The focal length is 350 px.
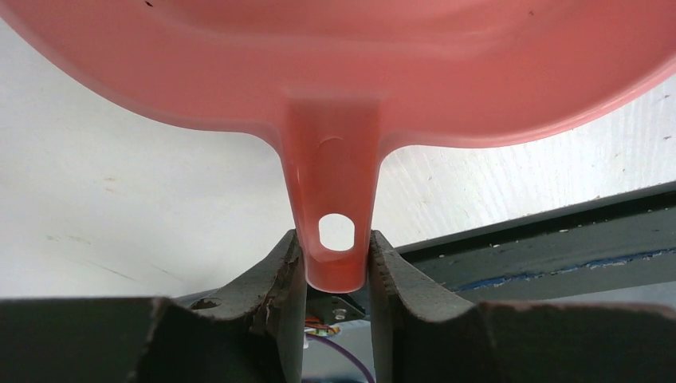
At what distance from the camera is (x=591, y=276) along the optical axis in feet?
0.94

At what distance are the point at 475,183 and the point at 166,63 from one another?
0.16 m

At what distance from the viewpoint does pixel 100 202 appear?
207mm

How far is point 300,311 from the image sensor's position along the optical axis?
10.6cm

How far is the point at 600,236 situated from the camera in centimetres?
24.2

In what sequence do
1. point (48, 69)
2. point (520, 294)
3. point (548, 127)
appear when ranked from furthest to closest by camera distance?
1. point (520, 294)
2. point (48, 69)
3. point (548, 127)

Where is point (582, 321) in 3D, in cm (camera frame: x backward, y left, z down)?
(-3.2, -2.2, 1.1)

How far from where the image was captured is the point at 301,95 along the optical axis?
85 mm

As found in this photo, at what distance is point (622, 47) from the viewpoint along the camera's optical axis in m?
0.07

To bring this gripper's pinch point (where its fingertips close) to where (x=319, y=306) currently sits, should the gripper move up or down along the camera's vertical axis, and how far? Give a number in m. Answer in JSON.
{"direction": "down", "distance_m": 0.084}

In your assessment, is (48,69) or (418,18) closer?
(418,18)

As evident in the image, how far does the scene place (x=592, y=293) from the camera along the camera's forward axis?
31.8 centimetres

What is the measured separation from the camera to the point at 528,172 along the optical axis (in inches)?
7.21

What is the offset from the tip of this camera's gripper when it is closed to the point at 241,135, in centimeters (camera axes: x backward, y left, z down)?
(-1.4, 4.8, -4.9)

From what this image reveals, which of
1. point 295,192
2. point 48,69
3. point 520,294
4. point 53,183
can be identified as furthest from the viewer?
point 520,294

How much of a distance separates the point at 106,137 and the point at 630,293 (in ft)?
1.40

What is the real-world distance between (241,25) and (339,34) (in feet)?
0.08

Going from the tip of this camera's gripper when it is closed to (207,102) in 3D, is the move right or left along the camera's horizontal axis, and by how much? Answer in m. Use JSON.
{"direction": "left", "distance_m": 0.033}

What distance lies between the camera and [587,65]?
0.07 m

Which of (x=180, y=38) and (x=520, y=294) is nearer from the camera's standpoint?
(x=180, y=38)

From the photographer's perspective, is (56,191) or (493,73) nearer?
(493,73)

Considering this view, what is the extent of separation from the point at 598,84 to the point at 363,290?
275mm

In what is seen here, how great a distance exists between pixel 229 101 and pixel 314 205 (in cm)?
3.6

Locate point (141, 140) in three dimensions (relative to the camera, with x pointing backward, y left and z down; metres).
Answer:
(-0.166, 0.100, -0.028)

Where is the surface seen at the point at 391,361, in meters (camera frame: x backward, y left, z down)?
(-0.068, -0.009, 0.032)

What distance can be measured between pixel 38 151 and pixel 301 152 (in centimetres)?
16.7

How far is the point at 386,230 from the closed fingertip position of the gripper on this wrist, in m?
0.09
